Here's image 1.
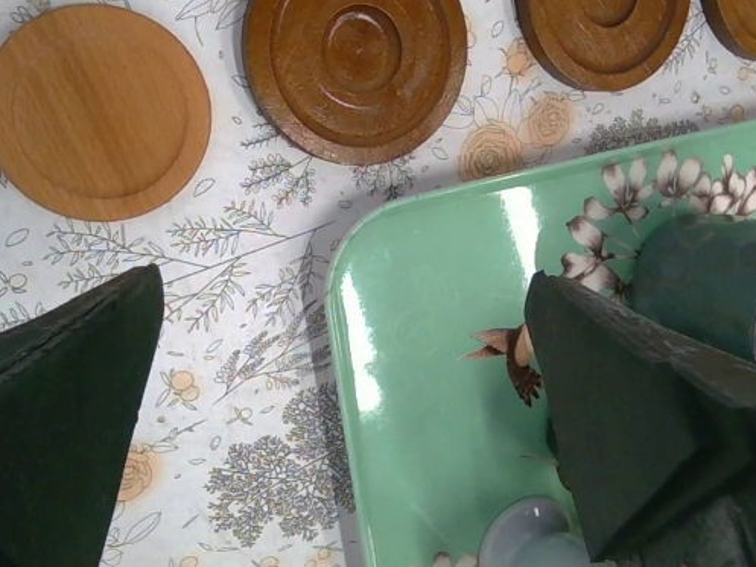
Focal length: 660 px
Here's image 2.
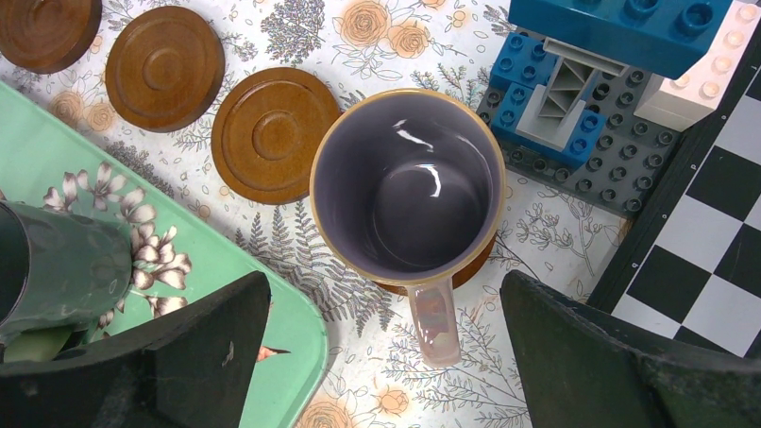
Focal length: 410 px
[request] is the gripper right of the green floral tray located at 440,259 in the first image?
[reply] nope
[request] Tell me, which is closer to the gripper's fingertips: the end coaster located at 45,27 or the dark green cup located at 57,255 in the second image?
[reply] dark green cup
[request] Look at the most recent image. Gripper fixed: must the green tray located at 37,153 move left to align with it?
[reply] nope
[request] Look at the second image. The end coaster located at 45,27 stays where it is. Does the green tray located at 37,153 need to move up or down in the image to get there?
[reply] up
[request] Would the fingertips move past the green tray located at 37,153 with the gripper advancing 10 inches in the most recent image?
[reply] yep
